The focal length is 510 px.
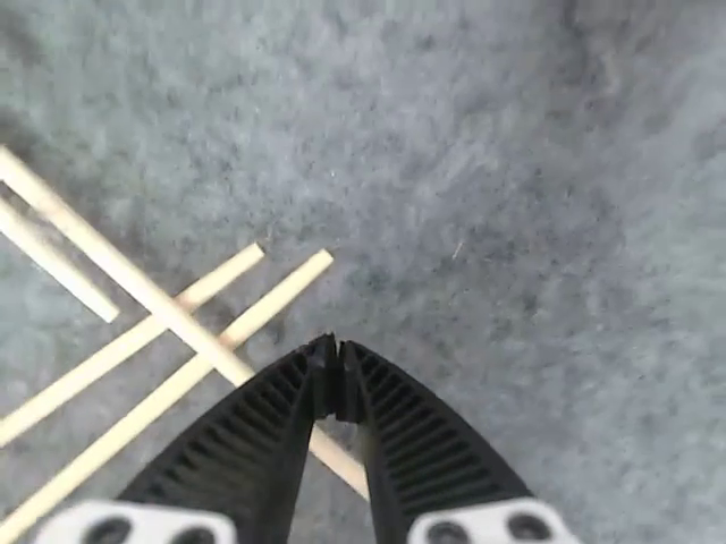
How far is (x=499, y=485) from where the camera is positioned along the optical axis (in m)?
0.083

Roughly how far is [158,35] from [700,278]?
16.8 cm

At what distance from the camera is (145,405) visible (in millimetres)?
138

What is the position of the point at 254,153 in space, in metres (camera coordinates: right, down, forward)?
(-0.028, -0.030, 0.137)

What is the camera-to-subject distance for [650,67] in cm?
14.7

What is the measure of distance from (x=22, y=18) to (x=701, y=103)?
18.6cm

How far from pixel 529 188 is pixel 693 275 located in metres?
0.059

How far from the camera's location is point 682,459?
16.2 cm

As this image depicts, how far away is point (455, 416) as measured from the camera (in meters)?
0.100

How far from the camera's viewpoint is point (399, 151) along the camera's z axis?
0.142 m

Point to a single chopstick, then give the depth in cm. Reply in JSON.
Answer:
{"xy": [115, 260], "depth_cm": 13.2}

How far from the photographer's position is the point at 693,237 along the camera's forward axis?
0.155 m

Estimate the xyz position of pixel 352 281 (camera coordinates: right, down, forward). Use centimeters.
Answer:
(-0.2, 0.4, 14.4)

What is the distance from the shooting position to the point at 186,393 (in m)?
0.141

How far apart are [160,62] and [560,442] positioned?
0.510 ft
